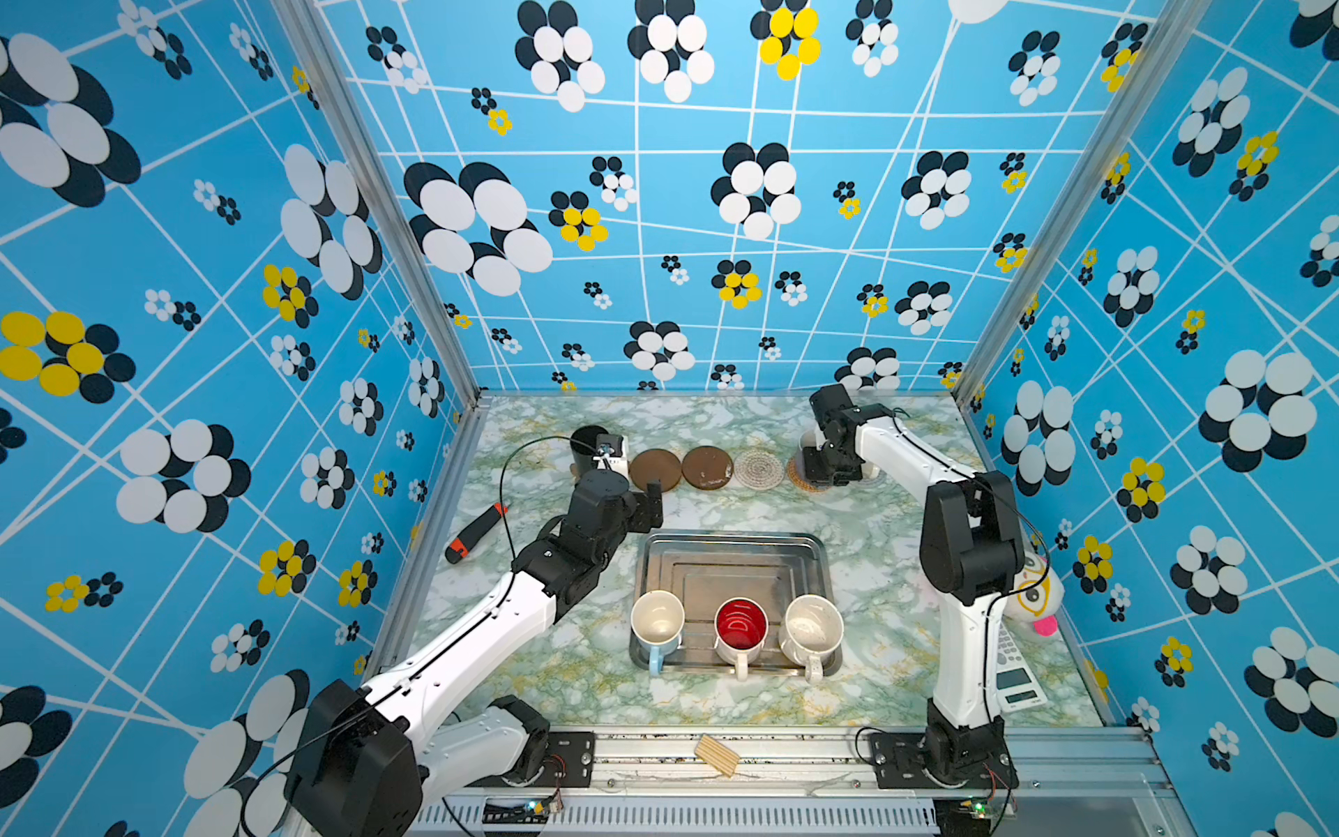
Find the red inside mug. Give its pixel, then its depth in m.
(743, 623), 0.863 m
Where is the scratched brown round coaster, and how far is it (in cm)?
(706, 467), 108.4 cm
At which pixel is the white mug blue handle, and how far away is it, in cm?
(659, 616), 87.1 cm
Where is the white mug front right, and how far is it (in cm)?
(812, 628), 86.5 cm
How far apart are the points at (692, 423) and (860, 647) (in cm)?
57.1
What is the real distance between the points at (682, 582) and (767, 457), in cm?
33.4
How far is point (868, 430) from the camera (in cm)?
71.8
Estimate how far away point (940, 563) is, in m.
0.582
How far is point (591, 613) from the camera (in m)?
0.898
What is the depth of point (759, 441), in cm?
114.4
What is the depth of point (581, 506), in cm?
58.7
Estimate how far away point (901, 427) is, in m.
0.708
